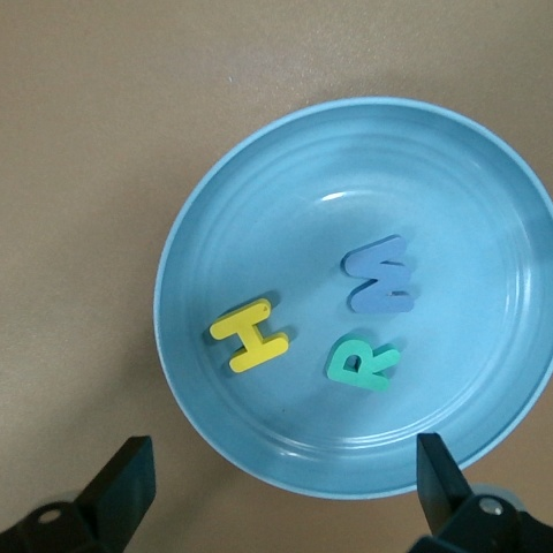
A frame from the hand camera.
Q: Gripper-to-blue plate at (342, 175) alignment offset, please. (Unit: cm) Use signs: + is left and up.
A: [-2.4, 10.2]
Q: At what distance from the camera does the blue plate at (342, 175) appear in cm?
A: 20.8
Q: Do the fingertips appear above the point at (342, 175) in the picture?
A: no
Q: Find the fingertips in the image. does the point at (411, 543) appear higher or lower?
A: lower
